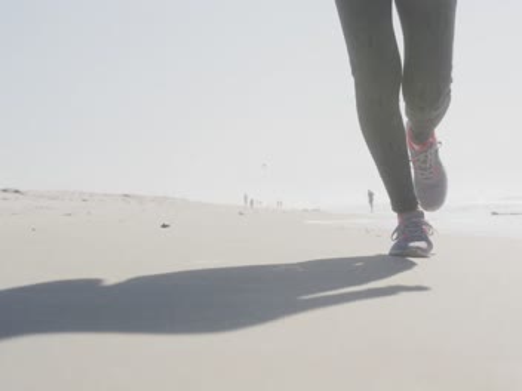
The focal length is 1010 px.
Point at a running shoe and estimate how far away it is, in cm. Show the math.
Position in the image: (427, 172)
Opposite edges: (408, 125), (435, 209)
Apparent size = √((435 - 408)² + (209 - 125)²) = 88 px
Real size ≈ 22.0 cm
Depth = focal length × real size / apparent size = 1010 × 22.0 / 88 = 252.5 cm
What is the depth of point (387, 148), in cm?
231.7
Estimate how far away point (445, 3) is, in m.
2.197
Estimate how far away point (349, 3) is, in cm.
220.4
